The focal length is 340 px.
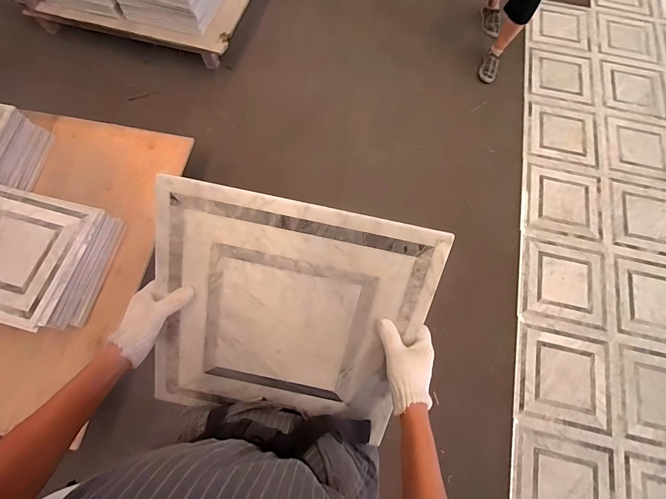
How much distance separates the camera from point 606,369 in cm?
132.0

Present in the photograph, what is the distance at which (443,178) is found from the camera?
5.488 feet

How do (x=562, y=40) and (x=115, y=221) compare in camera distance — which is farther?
(x=562, y=40)

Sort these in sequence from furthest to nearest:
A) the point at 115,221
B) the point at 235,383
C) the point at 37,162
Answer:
the point at 37,162
the point at 115,221
the point at 235,383

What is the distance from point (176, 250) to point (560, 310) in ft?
4.992

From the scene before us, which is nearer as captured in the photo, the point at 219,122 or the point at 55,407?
the point at 55,407

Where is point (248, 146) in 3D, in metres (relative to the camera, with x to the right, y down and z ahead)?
(-0.440, -0.536, 1.741)

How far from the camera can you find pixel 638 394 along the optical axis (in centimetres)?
127.6

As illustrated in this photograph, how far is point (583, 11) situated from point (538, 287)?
182.2 centimetres

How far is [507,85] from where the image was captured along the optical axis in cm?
180.1

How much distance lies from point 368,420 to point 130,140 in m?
1.499

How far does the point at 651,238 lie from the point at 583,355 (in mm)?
648

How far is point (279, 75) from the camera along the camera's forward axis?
191.7 centimetres

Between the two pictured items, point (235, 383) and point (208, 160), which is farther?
point (208, 160)

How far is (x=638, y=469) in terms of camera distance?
120.7cm

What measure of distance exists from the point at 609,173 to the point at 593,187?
0.489 feet

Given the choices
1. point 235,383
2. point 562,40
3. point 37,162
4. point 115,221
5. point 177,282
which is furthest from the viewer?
point 562,40

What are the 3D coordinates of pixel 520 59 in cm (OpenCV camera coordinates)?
(105.0, -106.3, 186.5)

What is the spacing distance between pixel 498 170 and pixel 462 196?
0.233 metres

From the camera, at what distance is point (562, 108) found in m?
1.748

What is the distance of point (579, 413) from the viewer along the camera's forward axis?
1.267 metres

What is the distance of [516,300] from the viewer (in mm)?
1431

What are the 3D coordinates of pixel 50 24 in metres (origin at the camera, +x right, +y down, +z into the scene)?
(-1.682, -1.338, 1.967)
